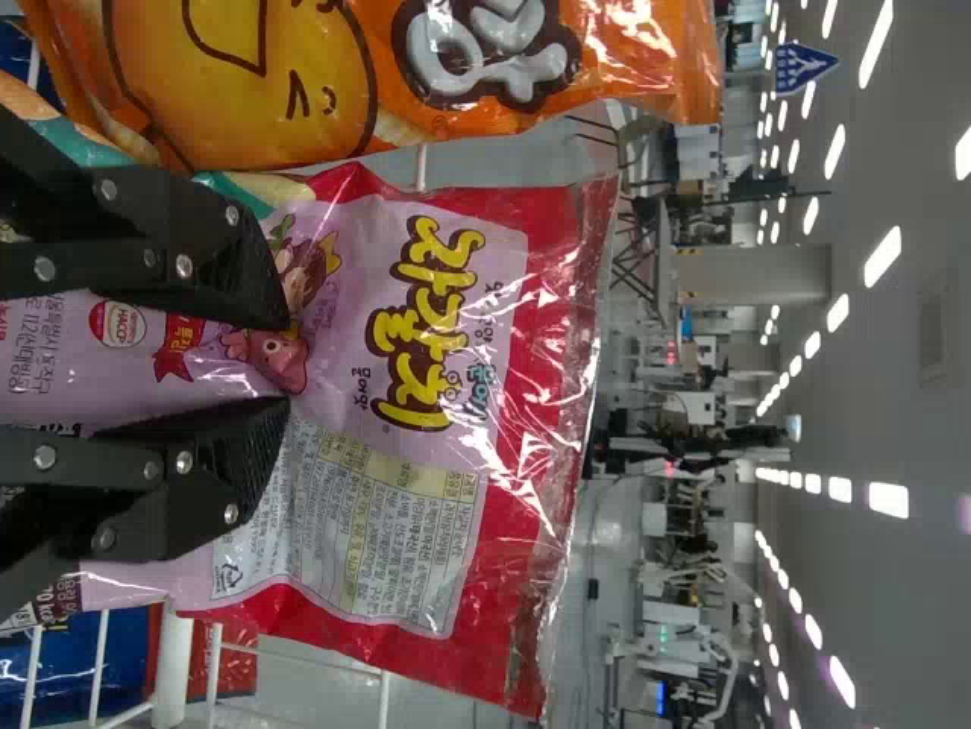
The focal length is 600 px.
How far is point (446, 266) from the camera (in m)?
0.137
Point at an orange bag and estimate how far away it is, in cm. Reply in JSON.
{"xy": [197, 84], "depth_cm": 17.8}
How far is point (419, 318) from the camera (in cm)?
13.5
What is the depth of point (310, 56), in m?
0.176
